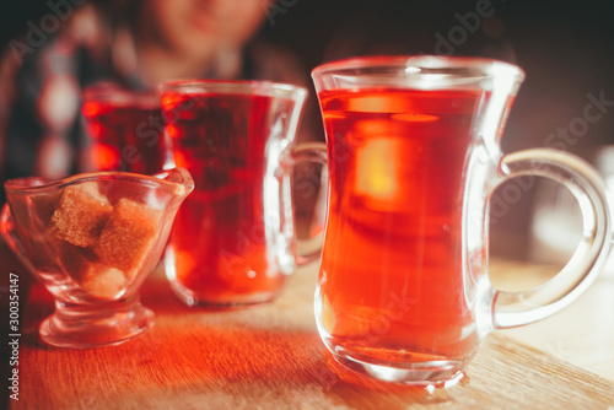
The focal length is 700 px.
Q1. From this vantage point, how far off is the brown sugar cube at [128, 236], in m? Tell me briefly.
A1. In this image, the depth of the brown sugar cube at [128, 236] is roughly 0.284 m.

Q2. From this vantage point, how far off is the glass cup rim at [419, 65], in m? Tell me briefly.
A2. In this image, the depth of the glass cup rim at [419, 65] is roughly 0.243 m.

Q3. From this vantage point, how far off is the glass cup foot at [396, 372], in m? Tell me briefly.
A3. In this image, the depth of the glass cup foot at [396, 372] is roughly 0.253 m.

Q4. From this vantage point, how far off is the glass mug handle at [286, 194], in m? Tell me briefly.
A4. In this image, the depth of the glass mug handle at [286, 194] is roughly 0.350 m.

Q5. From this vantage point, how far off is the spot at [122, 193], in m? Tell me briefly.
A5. In this image, the depth of the spot at [122, 193] is roughly 0.285 m.

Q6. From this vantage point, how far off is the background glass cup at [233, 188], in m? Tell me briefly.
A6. In this image, the depth of the background glass cup at [233, 188] is roughly 0.332 m.

